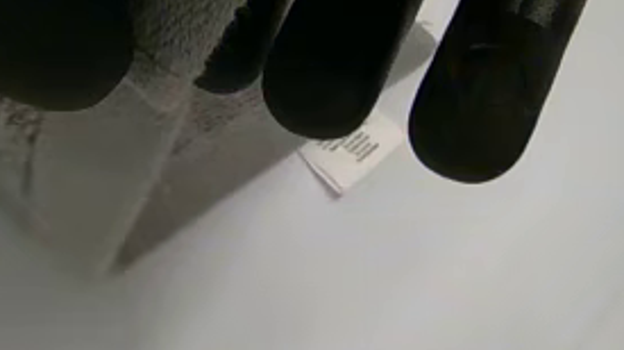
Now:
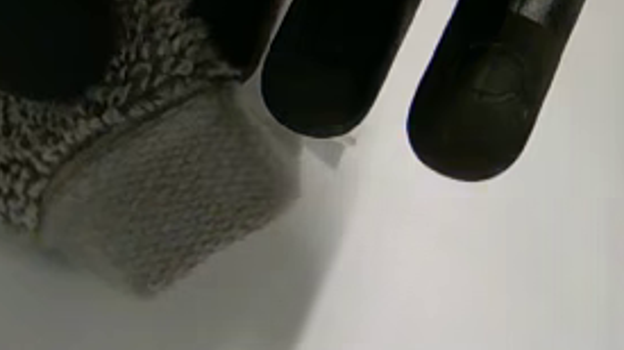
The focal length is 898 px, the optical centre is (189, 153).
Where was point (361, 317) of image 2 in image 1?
[366, 329]
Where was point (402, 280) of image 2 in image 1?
[403, 313]
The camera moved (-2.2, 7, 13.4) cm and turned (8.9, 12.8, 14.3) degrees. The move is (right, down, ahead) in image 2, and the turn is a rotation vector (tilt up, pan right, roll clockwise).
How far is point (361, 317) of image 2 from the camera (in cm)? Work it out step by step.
In image 1: (366, 329)
Lens distortion: small
Without the rotation = (366, 329) rotated by (-8.9, -12.8, -14.3) degrees = (224, 447)
Parallax in x = 224 - 361 = -137 px
Pixels from centre = 224 - 189 = 35 px
Depth = (focal length * move right - pixels from centre * move ahead) / parallax = (898 * (-2.2) - 35 * 13.4) / (-137) = (-1975.6 - 469) / (-137) = -2444.6 / (-137) = 17.8 cm
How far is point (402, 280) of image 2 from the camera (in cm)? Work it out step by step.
In image 1: (403, 313)
Lens distortion: small
Without the rotation = (403, 313) rotated by (-8.9, -12.8, -14.3) degrees = (254, 419)
Parallax in x = 254 - 402 = -148 px
Pixels from centre = 254 - 189 = 65 px
Depth = (focal length * move right - pixels from centre * move ahead) / parallax = (898 * (-2.2) - 65 * 13.4) / (-148) = (-1975.6 - 871) / (-148) = -2846.6 / (-148) = 19.2 cm
